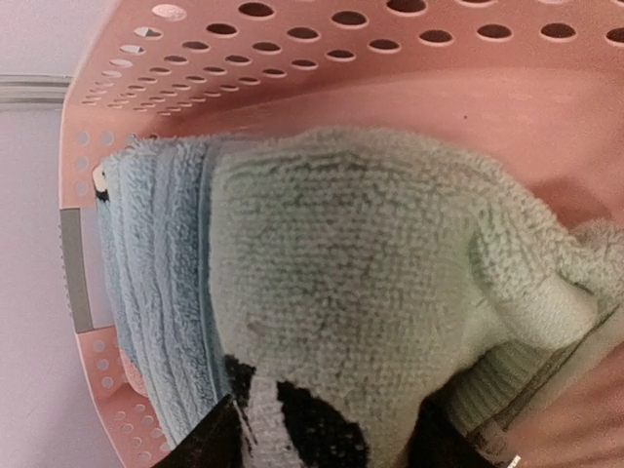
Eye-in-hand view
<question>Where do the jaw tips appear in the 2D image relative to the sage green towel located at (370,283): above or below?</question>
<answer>Below.</answer>
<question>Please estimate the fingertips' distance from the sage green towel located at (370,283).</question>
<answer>58 millimetres.</answer>
